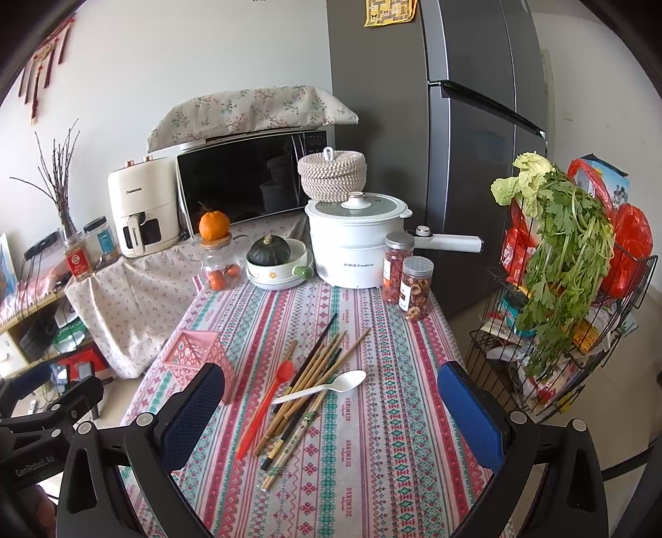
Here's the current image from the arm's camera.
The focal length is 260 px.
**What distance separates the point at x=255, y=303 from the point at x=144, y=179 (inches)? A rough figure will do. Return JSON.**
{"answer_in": 20}

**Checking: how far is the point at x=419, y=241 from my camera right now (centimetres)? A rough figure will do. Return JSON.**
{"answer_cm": 57}

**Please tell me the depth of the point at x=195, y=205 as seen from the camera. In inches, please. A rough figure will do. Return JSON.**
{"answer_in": 24}

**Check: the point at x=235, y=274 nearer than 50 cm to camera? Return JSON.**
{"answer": false}

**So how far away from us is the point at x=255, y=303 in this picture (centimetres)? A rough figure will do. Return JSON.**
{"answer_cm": 56}

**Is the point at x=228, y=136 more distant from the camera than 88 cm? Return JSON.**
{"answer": false}

